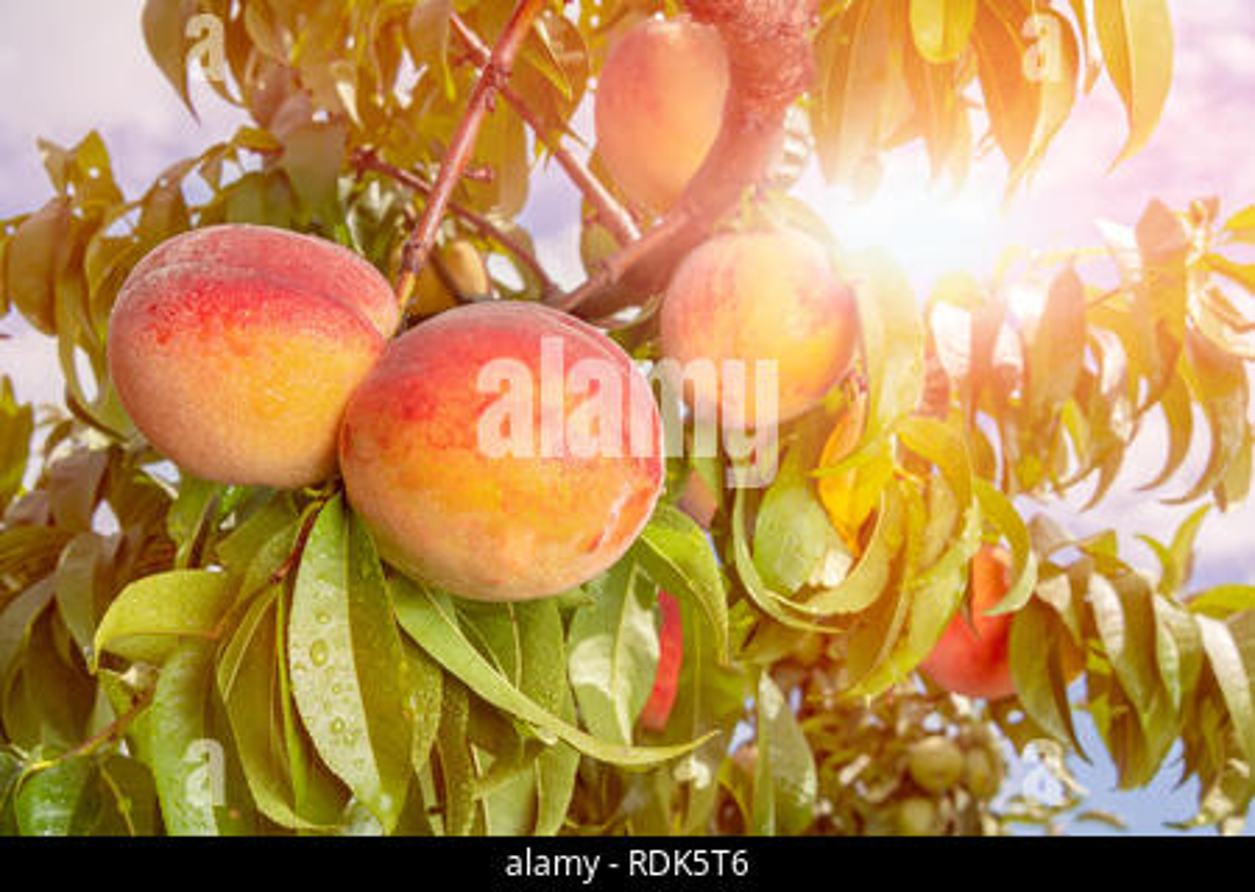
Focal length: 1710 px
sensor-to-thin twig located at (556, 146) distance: 52.0 centimeters
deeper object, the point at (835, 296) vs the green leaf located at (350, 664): the point at (835, 296)
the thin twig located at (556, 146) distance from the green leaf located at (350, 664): 21.5 centimeters
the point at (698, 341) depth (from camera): 43.1 centimeters
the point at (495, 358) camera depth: 35.6 centimeters
